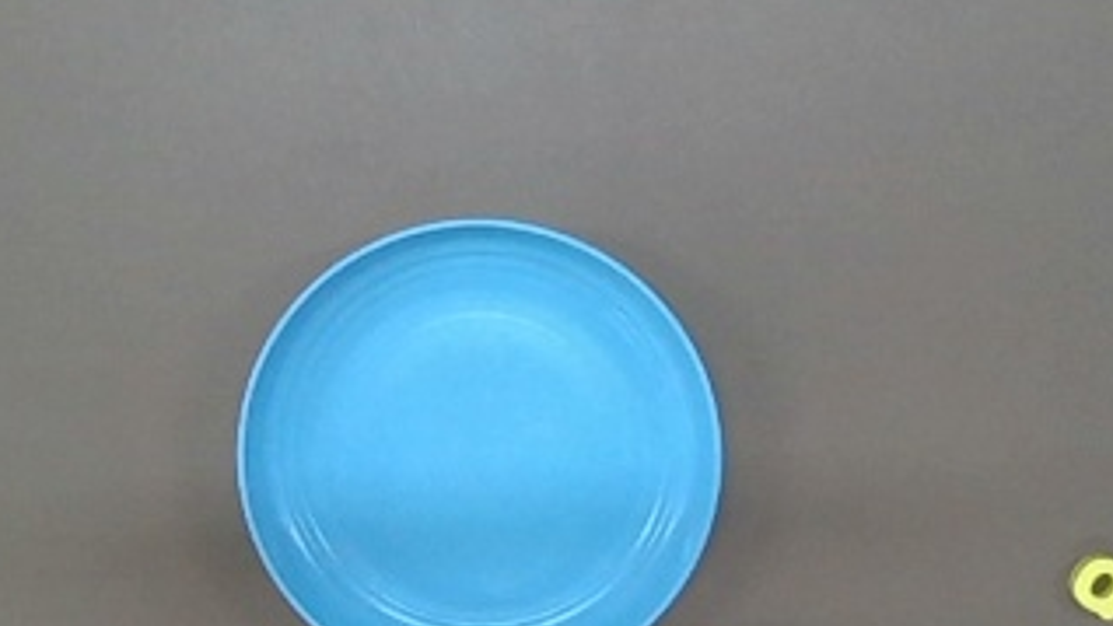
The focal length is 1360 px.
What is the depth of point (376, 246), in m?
0.544
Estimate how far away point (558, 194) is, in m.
0.568
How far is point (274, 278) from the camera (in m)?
0.572
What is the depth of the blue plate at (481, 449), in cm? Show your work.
Real size: about 19.7 cm
Edges: (239, 456), (719, 456)
Size in pixels = 719 - 239 = 480 px
Distance from the camera = focal length * real size / size in pixels = 1360 * 19.7 / 480 = 55.8 cm
